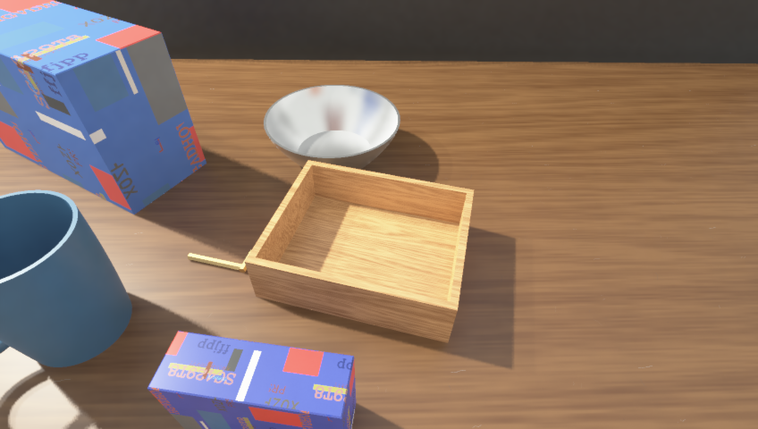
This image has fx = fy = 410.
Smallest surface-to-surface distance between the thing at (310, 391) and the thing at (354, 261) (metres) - 0.065 m
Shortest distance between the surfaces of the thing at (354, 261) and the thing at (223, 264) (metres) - 0.021 m
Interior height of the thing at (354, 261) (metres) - 0.043 m
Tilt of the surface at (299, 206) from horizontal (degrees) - 90 degrees
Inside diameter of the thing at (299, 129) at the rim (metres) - 0.154 m
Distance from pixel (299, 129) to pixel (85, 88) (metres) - 0.234 m
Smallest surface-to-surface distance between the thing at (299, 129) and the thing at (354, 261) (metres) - 0.003 m
